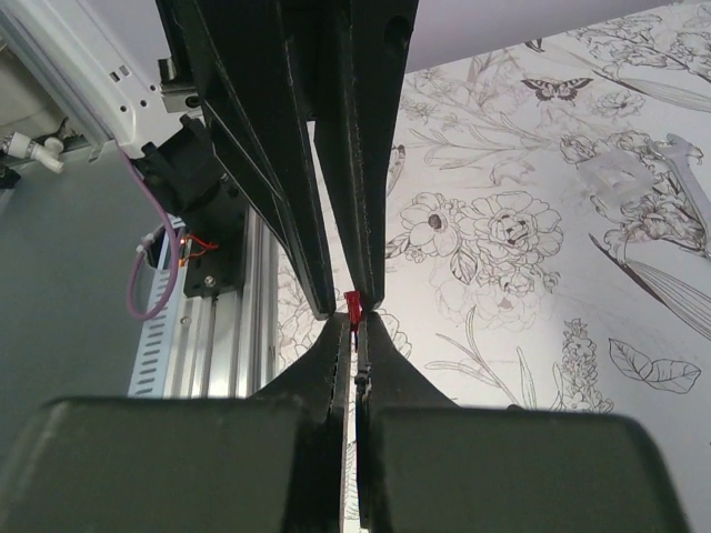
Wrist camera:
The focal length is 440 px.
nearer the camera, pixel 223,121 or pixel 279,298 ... pixel 223,121
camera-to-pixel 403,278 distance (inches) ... 18.0
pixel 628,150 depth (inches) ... 19.6
